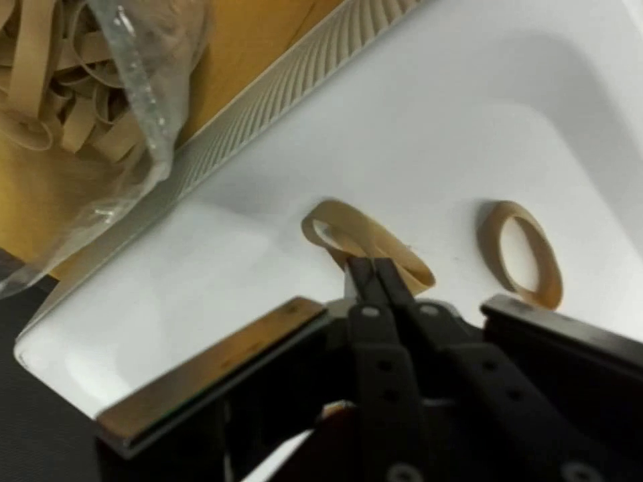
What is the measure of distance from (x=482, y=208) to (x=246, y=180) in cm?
10.6

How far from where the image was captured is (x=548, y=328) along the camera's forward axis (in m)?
0.117

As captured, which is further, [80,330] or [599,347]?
[80,330]

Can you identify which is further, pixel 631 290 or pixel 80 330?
pixel 80 330

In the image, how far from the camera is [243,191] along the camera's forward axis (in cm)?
22.6

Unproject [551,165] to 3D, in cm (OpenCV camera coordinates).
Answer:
(9.4, -3.1, 20.9)

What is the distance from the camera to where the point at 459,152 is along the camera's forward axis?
20.9 cm

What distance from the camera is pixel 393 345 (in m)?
0.107

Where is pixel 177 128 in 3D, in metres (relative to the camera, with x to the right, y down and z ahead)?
(-0.044, -0.034, 0.147)

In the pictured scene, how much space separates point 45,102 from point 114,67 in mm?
40

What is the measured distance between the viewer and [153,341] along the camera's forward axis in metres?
0.284

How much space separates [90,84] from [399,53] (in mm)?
145

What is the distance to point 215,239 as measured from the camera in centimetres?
24.2

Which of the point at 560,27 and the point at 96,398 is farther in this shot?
the point at 96,398

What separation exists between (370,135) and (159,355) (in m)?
0.183

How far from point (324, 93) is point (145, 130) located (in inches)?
3.62

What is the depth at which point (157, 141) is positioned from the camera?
0.130 m

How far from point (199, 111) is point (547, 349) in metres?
0.321

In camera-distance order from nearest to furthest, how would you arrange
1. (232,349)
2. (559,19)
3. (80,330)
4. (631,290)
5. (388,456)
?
(388,456), (232,349), (559,19), (631,290), (80,330)

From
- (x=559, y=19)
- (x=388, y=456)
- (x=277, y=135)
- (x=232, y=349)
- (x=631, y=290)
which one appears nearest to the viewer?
(x=388, y=456)

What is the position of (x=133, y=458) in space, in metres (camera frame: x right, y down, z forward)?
(-0.031, 0.036, 0.079)

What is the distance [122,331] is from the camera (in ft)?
0.925

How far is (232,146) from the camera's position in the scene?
0.742 ft
